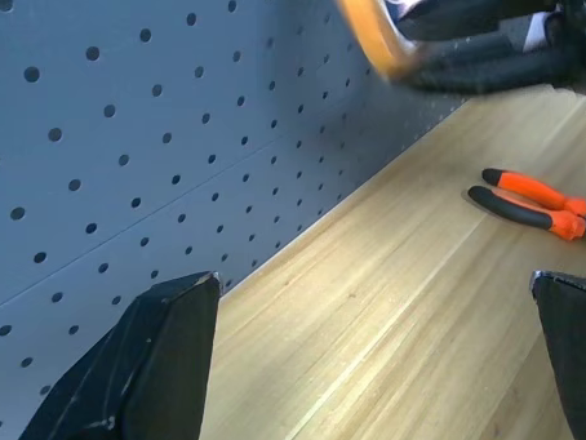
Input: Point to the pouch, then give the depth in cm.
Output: No pouch in view, so I can't say.
Input: Which of the pliers and the spot at (131, 330) is at the greater distance from the camera?
Output: The pliers.
